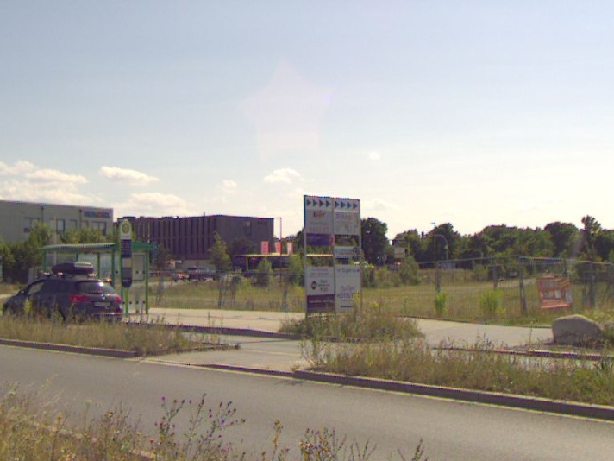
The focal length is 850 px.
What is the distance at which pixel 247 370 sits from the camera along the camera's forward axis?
1215cm

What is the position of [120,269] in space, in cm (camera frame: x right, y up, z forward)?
(-642, -128, 2858)

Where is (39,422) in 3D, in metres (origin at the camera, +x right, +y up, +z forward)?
(-2.42, -1.66, 7.38)

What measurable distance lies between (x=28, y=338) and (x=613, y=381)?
11993 millimetres

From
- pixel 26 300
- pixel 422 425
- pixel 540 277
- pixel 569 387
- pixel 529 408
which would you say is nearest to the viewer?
pixel 422 425

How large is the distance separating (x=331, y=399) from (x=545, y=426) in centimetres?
251

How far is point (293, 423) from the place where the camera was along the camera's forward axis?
333 inches

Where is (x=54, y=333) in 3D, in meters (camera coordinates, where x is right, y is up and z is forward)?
(-5.24, -2.05, 17.13)

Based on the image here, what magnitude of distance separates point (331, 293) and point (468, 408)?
43.4 ft

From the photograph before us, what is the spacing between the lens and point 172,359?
13611 mm

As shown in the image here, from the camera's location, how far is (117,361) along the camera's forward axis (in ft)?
44.5

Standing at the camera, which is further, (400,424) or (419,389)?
(419,389)

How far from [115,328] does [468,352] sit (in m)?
7.56

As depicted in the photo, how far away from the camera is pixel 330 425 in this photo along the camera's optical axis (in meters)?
8.38

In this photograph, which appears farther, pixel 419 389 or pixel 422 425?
pixel 419 389

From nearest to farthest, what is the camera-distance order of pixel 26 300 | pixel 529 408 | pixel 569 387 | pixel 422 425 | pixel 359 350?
pixel 422 425 < pixel 529 408 < pixel 569 387 < pixel 359 350 < pixel 26 300

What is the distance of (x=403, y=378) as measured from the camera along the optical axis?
10894 millimetres

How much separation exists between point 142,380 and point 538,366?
515 cm

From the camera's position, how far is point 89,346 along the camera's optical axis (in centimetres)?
1577

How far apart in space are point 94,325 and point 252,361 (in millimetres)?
4923

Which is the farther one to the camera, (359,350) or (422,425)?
(359,350)

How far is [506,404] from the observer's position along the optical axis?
30.9 feet

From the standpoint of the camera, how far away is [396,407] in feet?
31.0
